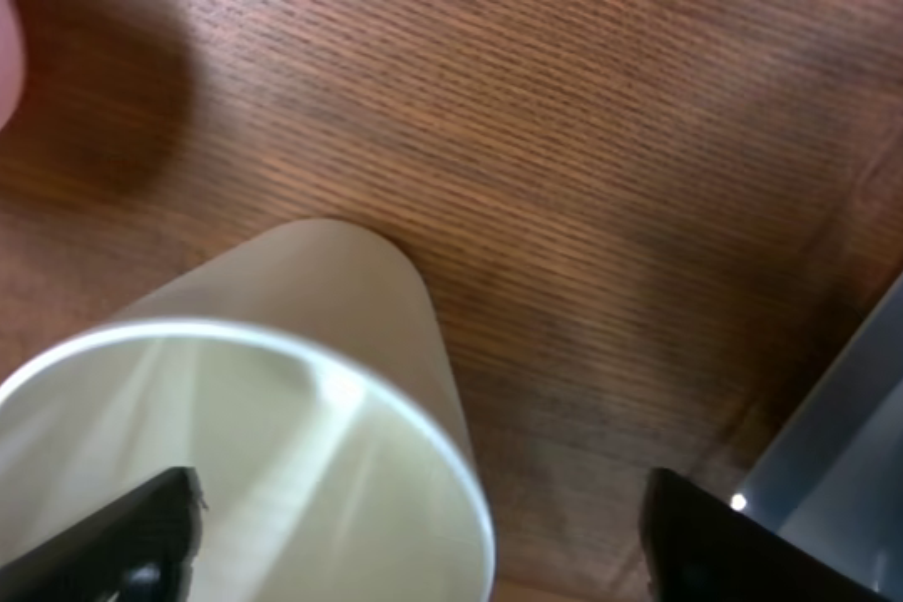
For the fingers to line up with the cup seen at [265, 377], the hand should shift 4.4 centimetres to the left.
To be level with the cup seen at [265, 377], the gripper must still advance 5.7 centimetres.
